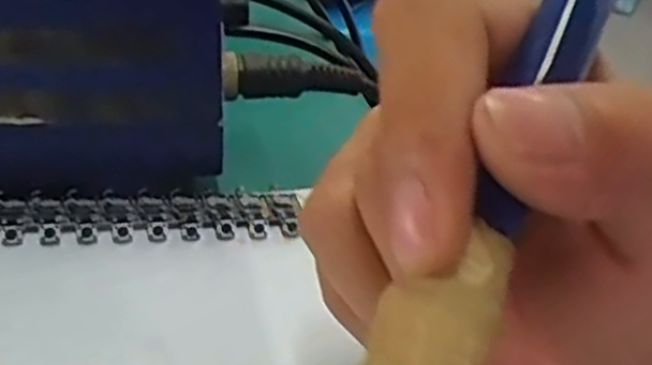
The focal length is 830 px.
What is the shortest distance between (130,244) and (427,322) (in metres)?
0.153

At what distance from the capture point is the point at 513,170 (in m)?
0.135

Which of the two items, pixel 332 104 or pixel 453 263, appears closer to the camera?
pixel 453 263

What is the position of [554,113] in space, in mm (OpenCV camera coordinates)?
(38, -11, 139)

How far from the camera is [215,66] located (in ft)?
0.862

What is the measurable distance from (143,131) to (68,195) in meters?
0.033

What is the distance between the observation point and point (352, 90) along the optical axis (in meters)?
0.308

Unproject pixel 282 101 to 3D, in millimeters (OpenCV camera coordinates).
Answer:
(-16, -29, 299)

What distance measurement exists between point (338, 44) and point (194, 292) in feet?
0.716

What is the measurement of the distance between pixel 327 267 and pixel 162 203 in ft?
0.403

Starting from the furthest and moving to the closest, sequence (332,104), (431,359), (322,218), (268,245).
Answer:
(332,104) > (268,245) > (322,218) > (431,359)

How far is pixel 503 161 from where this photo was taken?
0.443ft

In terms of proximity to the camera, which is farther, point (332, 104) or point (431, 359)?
point (332, 104)

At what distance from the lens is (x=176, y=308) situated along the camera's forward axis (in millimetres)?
259

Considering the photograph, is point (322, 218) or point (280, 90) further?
point (280, 90)

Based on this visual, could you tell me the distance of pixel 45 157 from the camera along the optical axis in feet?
0.869

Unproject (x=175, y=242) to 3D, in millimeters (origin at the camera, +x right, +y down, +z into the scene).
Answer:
(-49, 19, 267)

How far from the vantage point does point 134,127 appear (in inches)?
10.47

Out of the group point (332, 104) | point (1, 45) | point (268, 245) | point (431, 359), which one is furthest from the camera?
point (332, 104)

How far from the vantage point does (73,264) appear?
257 mm

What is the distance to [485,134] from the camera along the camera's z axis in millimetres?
136

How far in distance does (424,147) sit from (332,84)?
17.0cm

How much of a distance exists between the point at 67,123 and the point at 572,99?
0.561ft
